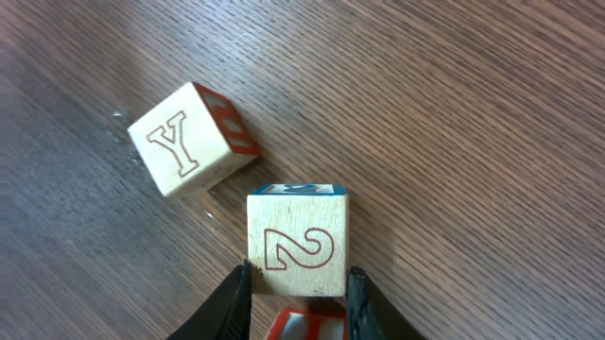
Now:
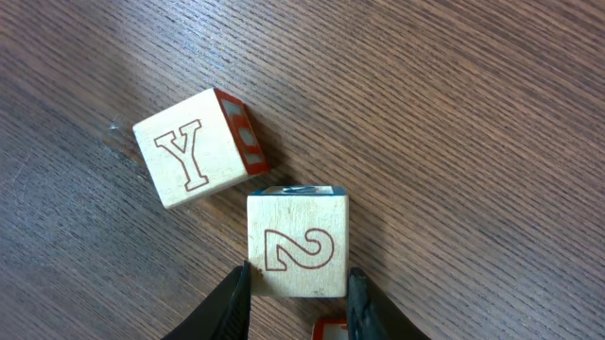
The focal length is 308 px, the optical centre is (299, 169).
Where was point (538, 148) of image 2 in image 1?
[505, 161]
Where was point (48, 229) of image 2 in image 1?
[52, 202]
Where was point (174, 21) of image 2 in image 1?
[177, 21]
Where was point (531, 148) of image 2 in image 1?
[499, 161]
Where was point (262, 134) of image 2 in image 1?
[246, 129]
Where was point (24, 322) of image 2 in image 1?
[23, 285]
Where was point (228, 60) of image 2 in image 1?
[222, 60]
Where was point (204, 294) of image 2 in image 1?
[184, 276]
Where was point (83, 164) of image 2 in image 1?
[87, 146]
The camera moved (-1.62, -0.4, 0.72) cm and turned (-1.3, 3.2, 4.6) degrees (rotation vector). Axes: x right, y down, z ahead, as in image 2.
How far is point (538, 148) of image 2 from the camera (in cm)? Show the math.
Match in image 1: (505, 161)
Lens distortion: small
With the camera's turn undone = (505, 161) rotated by (1.3, -3.2, -4.6) degrees = (480, 139)
Shift in x = 480 - 538 = -58 px
Pixels from centre = 480 - 299 = 181 px
Depth = (focal length * move right - pixels from centre * move ahead) / shift = (308 * (-1.62) - 181 * 0.72) / (-58) = (-498.96 - 130.32) / (-58) = -629.28 / (-58) = 10.8 cm
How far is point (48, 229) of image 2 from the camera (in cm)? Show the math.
Match in image 1: (52, 202)
Lens distortion: small
With the camera's turn undone = (52, 202) rotated by (1.3, -3.2, -4.6) degrees = (27, 218)
Shift in x = 27 - 48 = -21 px
Pixels from centre = 27 - 299 = -272 px
Depth = (focal length * move right - pixels from centre * move ahead) / shift = (308 * (-1.62) - (-272) * 0.72) / (-21) = (-498.96 - (-195.84)) / (-21) = -303.12 / (-21) = 14.4 cm
